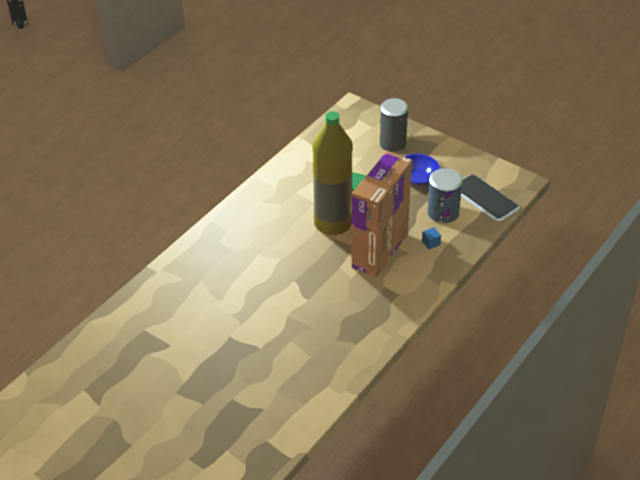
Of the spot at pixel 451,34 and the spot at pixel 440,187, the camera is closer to the spot at pixel 440,187.
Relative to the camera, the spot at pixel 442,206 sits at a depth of 2.63 m.
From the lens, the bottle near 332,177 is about 2.52 m away.
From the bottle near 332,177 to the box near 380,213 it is 0.16 m.
